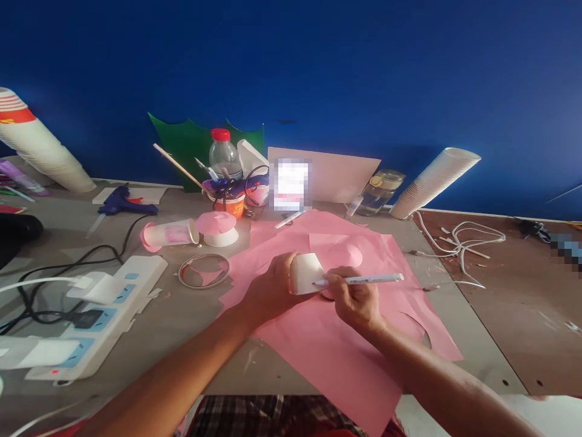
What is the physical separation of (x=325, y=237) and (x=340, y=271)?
19.2cm

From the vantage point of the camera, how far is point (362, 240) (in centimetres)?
44.6

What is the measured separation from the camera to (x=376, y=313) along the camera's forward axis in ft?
0.819

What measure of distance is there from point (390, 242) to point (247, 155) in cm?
42.5

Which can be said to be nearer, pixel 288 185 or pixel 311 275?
pixel 311 275

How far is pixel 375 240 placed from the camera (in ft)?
1.488

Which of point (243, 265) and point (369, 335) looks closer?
point (369, 335)

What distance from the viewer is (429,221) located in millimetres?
549

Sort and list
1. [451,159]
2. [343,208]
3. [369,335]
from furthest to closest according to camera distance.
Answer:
[343,208] > [451,159] > [369,335]

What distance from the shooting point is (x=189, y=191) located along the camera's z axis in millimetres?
538

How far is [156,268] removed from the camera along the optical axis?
1.101 feet

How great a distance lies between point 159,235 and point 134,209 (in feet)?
0.540

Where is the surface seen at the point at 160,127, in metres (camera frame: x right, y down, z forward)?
(-0.259, -0.240, 0.394)

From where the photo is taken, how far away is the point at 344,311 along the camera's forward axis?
236 mm

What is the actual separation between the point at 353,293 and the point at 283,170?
1.208 feet

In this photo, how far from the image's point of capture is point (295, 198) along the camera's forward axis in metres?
0.480

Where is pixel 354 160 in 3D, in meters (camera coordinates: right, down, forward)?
(0.170, -0.207, 0.510)

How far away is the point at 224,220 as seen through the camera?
367 millimetres

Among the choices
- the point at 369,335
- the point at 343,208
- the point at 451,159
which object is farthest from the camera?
the point at 343,208

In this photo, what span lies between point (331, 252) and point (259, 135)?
35.5 cm

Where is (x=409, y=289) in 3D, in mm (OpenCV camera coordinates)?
(230, 183, 365)

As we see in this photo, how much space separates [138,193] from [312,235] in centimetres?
46.2

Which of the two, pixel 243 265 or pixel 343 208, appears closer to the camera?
pixel 243 265
